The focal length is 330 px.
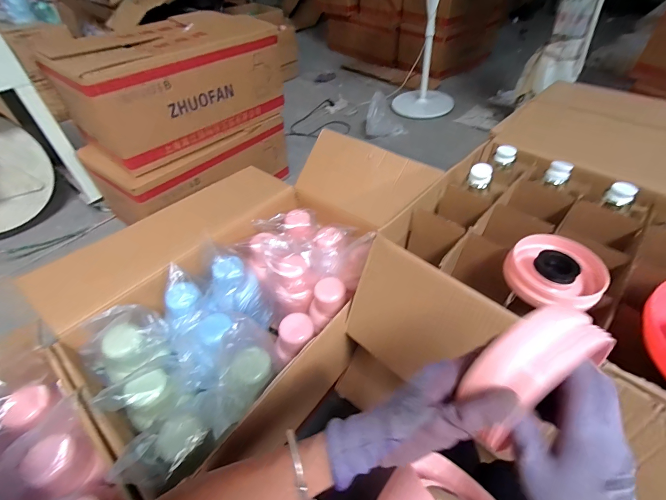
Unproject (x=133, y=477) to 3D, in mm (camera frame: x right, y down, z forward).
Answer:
(-305, 348, 498)

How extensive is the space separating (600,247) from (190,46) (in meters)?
1.310

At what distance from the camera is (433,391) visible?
0.266m

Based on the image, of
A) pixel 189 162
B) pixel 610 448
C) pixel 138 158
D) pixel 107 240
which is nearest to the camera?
pixel 610 448

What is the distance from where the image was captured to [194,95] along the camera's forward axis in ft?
3.607

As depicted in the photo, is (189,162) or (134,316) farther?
(189,162)

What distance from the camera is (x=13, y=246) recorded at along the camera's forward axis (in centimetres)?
147.1

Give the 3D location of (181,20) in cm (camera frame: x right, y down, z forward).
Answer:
(-56.6, -85.6, 121.7)

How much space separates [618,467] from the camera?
8.37 inches

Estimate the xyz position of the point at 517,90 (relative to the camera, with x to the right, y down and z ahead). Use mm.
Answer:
(997, -857, 1756)

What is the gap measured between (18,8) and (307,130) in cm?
173.5

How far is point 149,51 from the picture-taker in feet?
3.568

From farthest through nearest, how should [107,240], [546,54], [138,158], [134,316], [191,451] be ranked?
[546,54] > [138,158] > [107,240] > [134,316] > [191,451]

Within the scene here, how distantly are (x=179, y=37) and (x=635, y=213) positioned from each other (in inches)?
54.32

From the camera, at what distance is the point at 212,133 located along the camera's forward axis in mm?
1231

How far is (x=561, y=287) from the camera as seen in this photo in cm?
50.2

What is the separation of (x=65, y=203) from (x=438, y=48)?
243.9cm

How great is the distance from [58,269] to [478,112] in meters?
2.247

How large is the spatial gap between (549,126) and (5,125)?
1765 millimetres

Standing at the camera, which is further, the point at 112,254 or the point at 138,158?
the point at 138,158

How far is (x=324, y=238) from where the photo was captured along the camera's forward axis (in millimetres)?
925

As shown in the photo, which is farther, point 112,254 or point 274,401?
point 112,254

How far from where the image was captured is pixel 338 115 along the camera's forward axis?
7.317 ft
